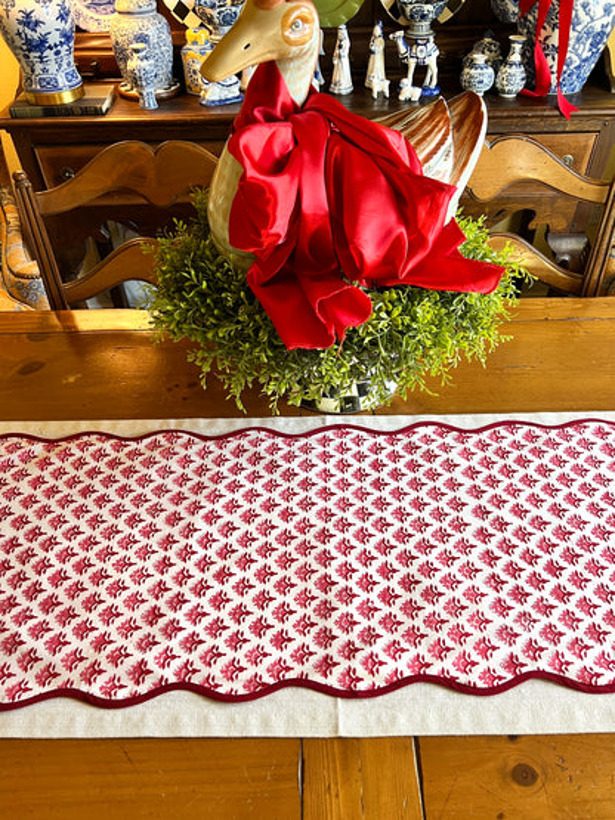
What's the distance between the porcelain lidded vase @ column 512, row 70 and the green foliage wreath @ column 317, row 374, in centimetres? 107 cm
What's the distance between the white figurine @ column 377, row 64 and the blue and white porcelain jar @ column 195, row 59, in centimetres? 35 cm
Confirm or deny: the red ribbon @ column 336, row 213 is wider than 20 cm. yes
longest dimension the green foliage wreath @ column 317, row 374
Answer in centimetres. 41 cm
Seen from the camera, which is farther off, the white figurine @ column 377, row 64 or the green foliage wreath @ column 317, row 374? the white figurine
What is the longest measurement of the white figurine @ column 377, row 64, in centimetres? 14 cm
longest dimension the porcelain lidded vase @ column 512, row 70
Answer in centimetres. 13 cm
